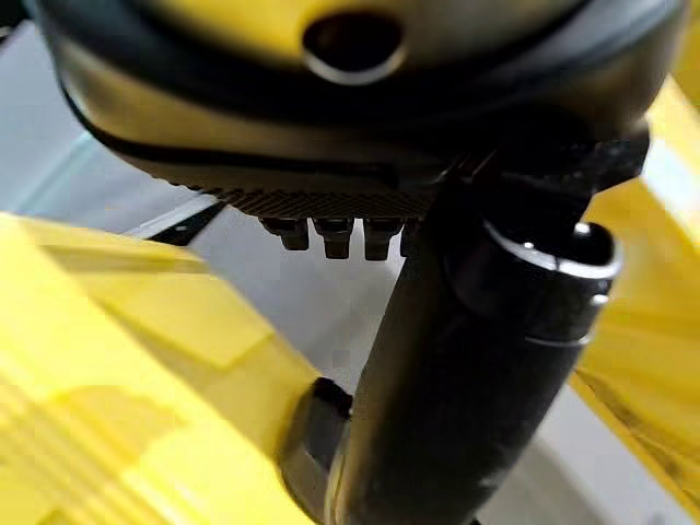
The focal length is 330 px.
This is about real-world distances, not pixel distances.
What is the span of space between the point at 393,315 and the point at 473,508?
0.051 meters

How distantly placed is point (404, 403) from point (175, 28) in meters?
0.076

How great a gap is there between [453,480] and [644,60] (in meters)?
0.083

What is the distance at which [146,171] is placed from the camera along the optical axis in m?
0.065

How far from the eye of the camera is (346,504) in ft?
0.313

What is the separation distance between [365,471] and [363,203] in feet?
0.229

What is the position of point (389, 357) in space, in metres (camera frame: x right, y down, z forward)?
(0.006, 0.019, 0.077)

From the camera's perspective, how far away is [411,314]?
70mm

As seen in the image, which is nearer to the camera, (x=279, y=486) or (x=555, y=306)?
(x=555, y=306)

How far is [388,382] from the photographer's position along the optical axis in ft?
0.255

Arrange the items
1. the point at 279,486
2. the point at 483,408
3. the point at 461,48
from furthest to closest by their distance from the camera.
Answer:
the point at 279,486 → the point at 483,408 → the point at 461,48

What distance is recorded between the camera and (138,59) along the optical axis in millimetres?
45

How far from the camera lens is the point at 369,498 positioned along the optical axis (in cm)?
8.8

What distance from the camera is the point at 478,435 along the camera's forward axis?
0.069 metres

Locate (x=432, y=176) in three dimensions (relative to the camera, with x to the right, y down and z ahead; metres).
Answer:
(0.012, -0.018, 0.060)

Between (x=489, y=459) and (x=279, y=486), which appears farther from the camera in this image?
(x=279, y=486)

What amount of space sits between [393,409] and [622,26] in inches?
3.01

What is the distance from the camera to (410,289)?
0.070 metres

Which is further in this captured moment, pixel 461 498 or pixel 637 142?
pixel 461 498

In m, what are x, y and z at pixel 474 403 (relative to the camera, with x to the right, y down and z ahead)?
(0.022, 0.026, 0.067)

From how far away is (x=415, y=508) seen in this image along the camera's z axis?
0.267ft

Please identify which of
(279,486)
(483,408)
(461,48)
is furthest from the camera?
(279,486)

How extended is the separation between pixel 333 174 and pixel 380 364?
0.046 m
